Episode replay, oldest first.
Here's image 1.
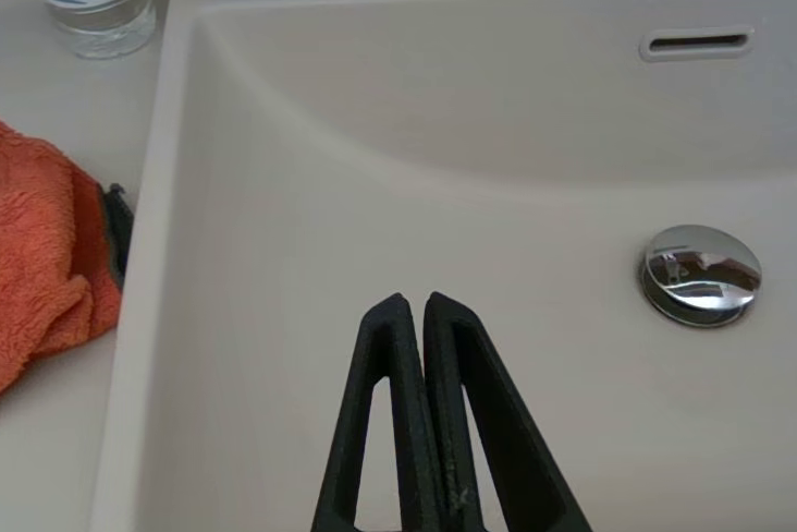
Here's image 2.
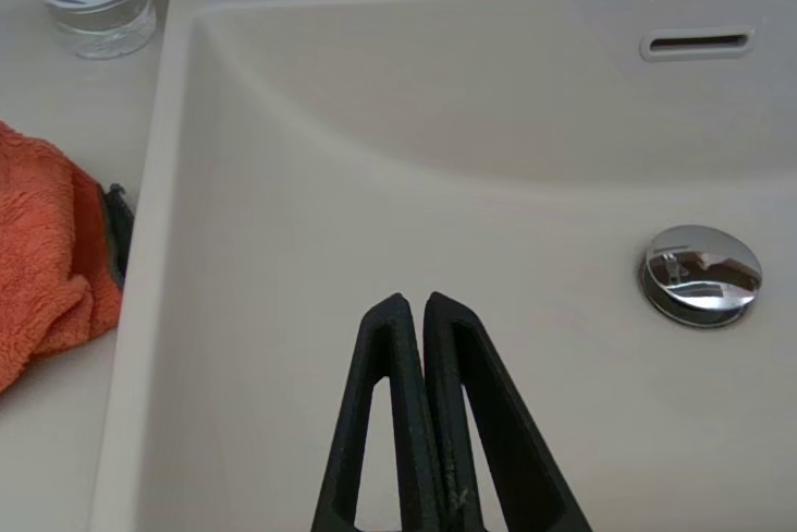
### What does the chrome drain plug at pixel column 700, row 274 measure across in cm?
6.6 cm

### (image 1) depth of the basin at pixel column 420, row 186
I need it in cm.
46.2 cm

